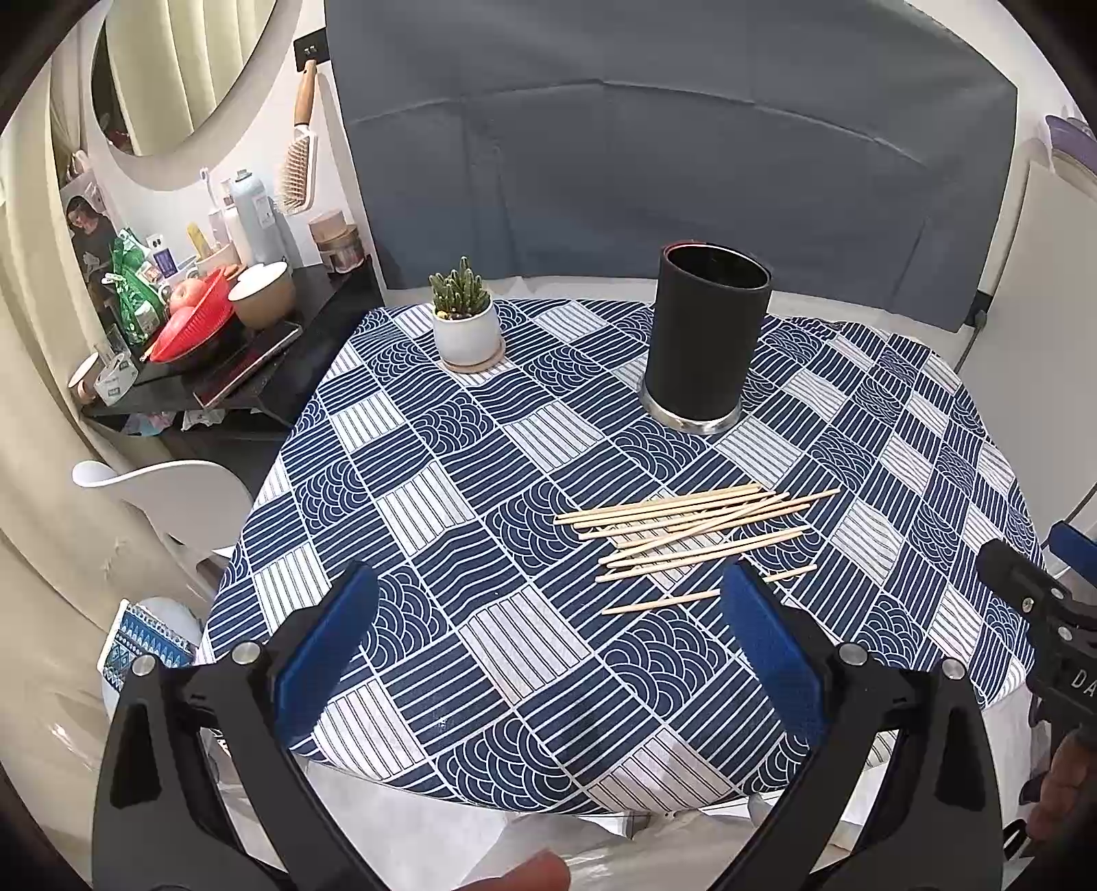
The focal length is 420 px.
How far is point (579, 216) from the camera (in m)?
0.552
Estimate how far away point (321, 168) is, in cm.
48.9
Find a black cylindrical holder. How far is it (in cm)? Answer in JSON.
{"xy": [714, 292], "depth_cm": 30.5}
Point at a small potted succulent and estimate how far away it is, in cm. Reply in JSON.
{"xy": [466, 323], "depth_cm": 43.7}
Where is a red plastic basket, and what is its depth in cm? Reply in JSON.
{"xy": [214, 310], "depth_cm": 43.0}
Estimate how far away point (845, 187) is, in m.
0.436
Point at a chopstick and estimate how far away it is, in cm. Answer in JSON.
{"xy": [703, 555], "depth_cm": 32.4}
